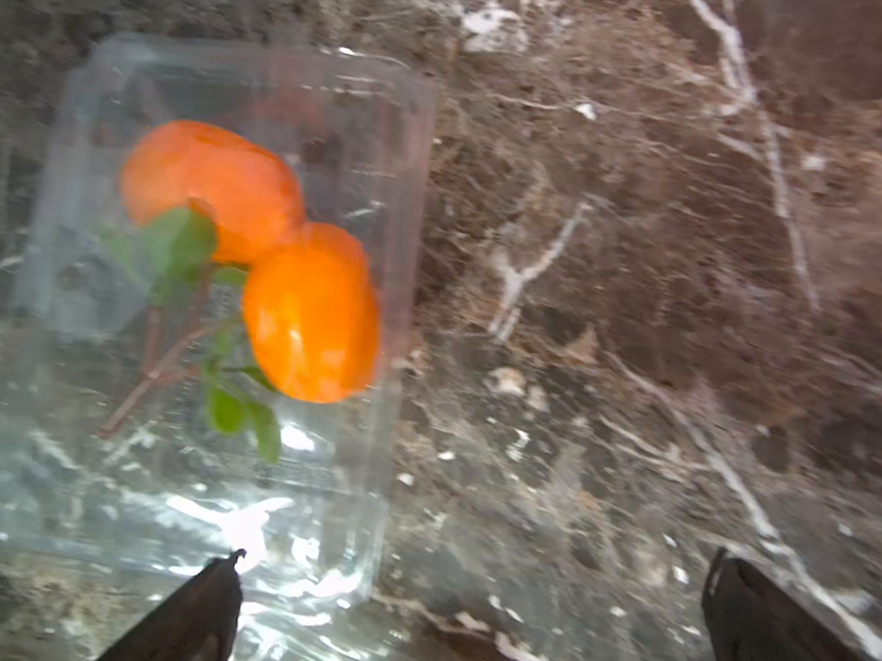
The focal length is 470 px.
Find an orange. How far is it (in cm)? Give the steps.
Pixel: (309, 300)
Edges: (292, 233), (332, 401)
Size in the image = √((332 - 292)² + (401 - 233)²) = 173 px
Real size ≈ 5.9 cm
Depth = focal length · real size / size in the image = 470 · 5.9 / 173 = 16.0 cm
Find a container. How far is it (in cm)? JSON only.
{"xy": [165, 495], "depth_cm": 21.4}
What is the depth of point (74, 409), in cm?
22.3
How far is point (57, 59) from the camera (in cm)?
24.7
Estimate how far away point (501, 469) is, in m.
0.203
